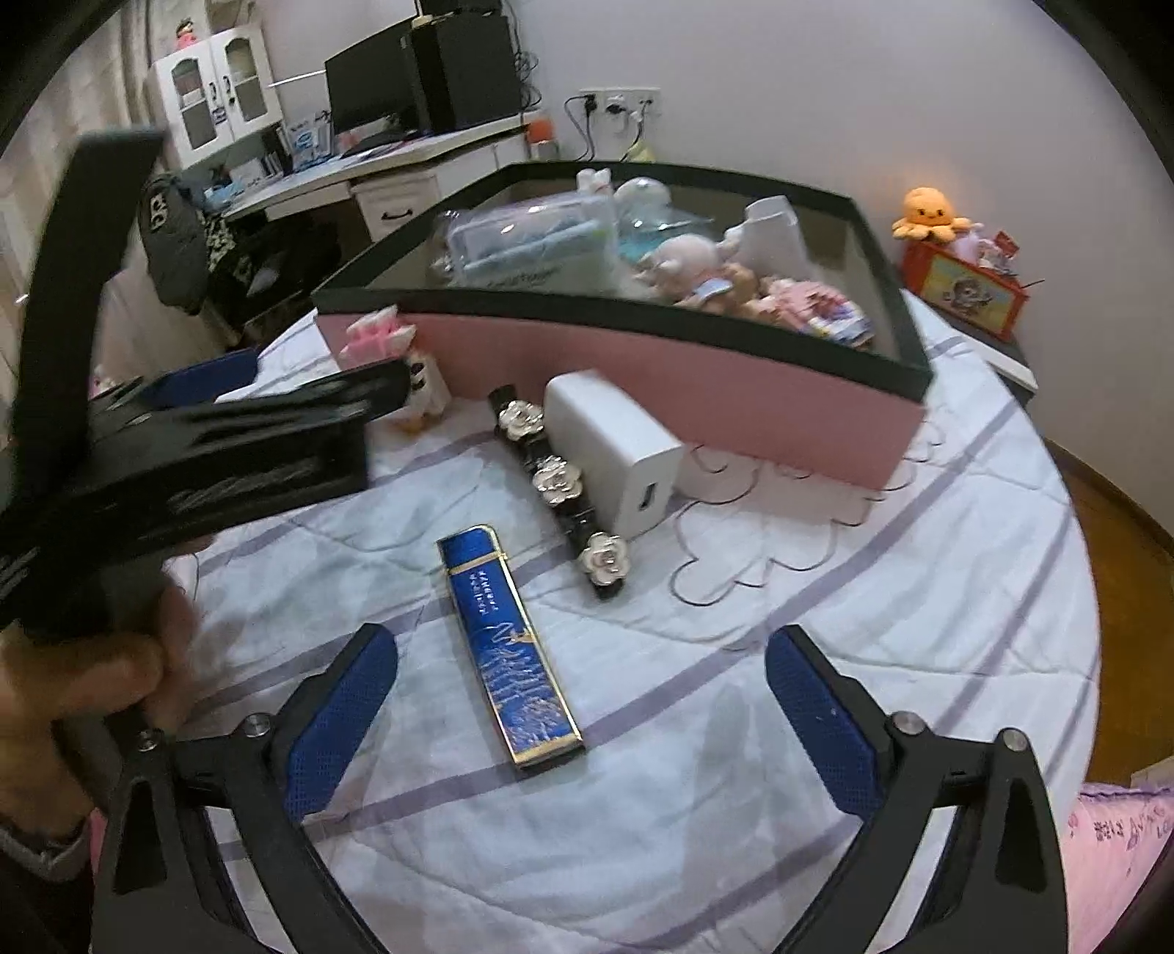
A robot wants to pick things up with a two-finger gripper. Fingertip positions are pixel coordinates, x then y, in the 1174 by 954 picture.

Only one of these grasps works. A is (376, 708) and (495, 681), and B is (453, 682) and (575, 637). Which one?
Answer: B

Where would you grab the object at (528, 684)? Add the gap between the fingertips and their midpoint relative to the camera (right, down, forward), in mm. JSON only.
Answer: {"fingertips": [[444, 665], [569, 615]], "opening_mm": 43, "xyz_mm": [-23, 43, 135]}

